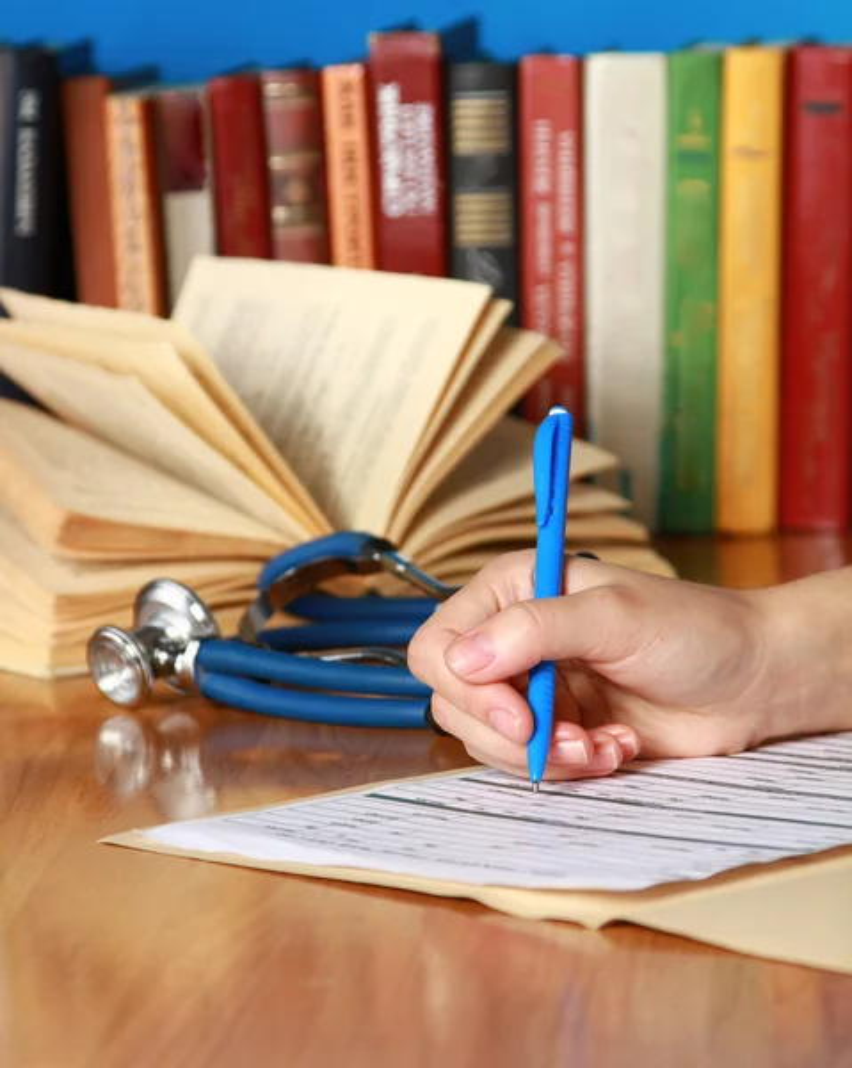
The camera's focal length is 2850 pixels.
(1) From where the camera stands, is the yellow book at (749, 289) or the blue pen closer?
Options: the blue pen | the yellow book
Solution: the blue pen
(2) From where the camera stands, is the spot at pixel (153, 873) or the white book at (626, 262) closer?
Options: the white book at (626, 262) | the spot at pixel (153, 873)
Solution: the spot at pixel (153, 873)
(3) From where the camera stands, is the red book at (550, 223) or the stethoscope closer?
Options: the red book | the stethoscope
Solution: the stethoscope
